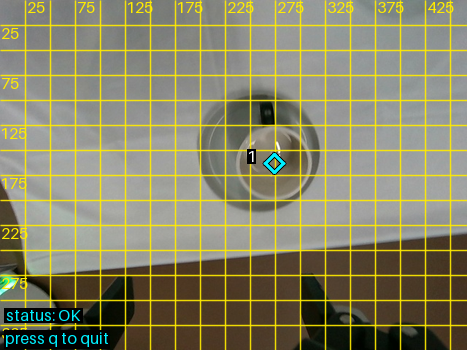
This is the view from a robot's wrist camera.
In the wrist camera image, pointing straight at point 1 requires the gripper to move up.
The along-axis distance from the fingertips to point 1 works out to 0.276 meters.
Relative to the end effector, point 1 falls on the right.
